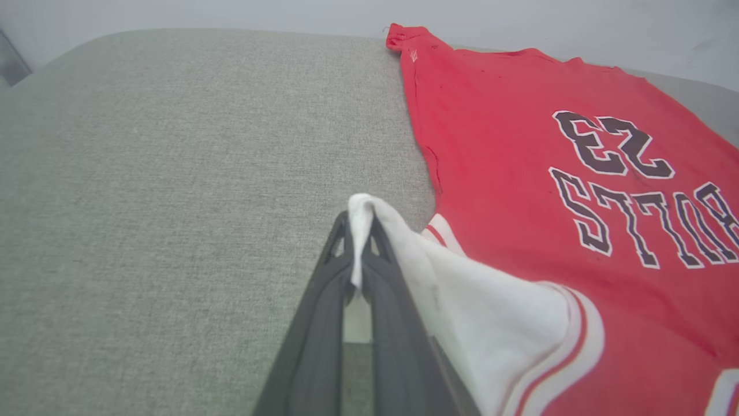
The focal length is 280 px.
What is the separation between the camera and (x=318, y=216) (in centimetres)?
17.3

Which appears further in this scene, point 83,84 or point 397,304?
point 83,84

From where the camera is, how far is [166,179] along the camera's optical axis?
18.1 cm

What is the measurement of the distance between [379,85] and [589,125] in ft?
0.663

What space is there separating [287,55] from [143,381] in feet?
0.989

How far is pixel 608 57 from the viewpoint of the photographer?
1.883 ft

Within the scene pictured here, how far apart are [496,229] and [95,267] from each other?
227mm

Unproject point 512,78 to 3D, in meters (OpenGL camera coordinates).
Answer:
(0.162, 0.135, -0.310)

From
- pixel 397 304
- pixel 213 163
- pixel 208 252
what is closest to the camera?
pixel 397 304

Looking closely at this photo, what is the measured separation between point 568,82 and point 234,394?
42.1cm

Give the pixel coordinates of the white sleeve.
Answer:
(491, 323)

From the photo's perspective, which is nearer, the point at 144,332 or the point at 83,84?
the point at 144,332

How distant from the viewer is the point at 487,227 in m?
0.173

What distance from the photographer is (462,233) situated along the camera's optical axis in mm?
168

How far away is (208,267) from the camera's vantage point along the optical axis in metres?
0.149

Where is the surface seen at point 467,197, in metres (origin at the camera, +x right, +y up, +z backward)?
(0.066, 0.001, -0.188)

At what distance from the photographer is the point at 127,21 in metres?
0.503

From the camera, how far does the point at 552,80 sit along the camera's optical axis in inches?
12.65
